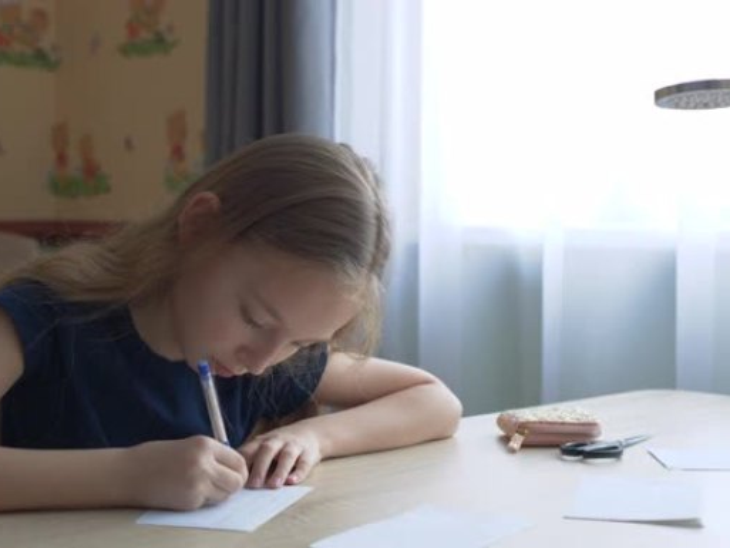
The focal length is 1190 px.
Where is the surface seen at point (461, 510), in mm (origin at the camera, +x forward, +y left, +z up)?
(1029, -83, -203)

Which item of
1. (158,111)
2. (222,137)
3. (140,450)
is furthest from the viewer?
(158,111)

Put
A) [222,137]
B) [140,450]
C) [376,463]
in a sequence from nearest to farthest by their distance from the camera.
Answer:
[140,450] → [376,463] → [222,137]

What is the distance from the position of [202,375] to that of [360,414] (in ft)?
0.68

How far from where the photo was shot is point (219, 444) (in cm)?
108

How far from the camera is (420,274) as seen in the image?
2342mm

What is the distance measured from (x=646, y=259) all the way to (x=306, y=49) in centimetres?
91

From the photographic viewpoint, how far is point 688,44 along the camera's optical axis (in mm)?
1927

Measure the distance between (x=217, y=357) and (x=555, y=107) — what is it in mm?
1074

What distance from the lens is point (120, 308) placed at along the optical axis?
4.37 ft

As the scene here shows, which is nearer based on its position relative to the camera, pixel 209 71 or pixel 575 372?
pixel 575 372

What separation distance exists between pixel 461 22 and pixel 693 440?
1.15 m

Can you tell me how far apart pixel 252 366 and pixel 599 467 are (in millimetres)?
367

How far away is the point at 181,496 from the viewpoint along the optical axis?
1003 millimetres

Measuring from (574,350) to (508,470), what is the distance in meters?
0.97

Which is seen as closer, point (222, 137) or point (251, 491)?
point (251, 491)

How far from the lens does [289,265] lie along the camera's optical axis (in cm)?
119

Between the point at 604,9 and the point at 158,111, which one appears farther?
the point at 158,111

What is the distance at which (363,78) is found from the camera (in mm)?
2506

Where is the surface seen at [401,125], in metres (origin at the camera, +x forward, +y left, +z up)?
(2.41, -0.07, 0.30)

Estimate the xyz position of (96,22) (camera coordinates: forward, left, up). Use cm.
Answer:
(349, 79, 74)

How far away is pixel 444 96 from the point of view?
2310 millimetres

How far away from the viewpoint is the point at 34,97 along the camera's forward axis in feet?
11.7
